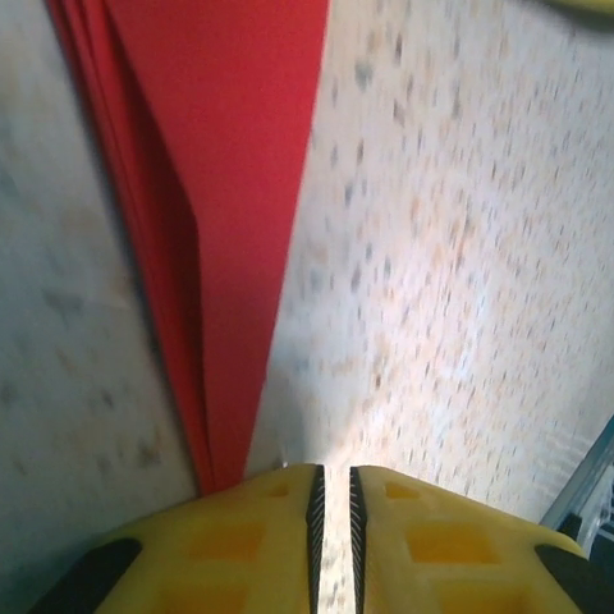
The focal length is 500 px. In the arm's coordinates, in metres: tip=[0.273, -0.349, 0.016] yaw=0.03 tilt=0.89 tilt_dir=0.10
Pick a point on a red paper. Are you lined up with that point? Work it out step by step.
Red paper: at (228, 192)
Spot straight below the gripper: (308, 471)
Error right in the image ~ -0.014 m
Error up in the image ~ 0.056 m
Image right, in the arm's axes = (cos(yaw), sin(yaw)) = (cos(0.03), sin(0.03)) = (1.000, 0.030)
Image up, in the arm's axes = (-sin(yaw), cos(yaw)) = (-0.030, 1.000)
Move = error right * image right + error up * image up = -0.014 * (1.000, 0.030) + 0.056 * (-0.030, 1.000) = (-0.016, 0.056) m
Target = tip + move = (0.273, -0.349) + (-0.016, 0.056) = (0.257, -0.293) m
Length of the move = sqrt((-0.016)**2 + 0.056**2) = 0.058 m
Lined up (within 0.02 m)? 0.058 >= 0.02, so no
